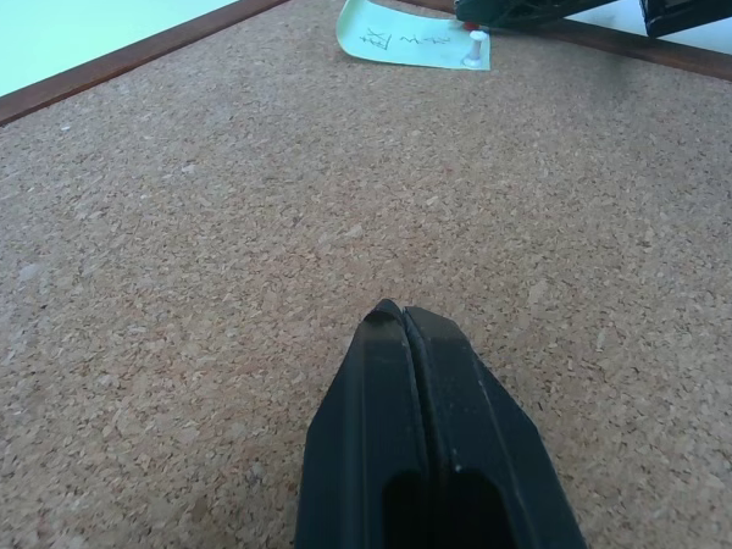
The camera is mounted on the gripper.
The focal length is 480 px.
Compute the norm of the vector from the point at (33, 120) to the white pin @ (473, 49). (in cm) 17.3
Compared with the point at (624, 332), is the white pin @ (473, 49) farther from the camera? Yes.
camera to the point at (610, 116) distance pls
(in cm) 16.7
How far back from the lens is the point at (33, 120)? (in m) 0.173
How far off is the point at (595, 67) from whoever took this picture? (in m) 0.192
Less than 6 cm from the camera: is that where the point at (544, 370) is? No.
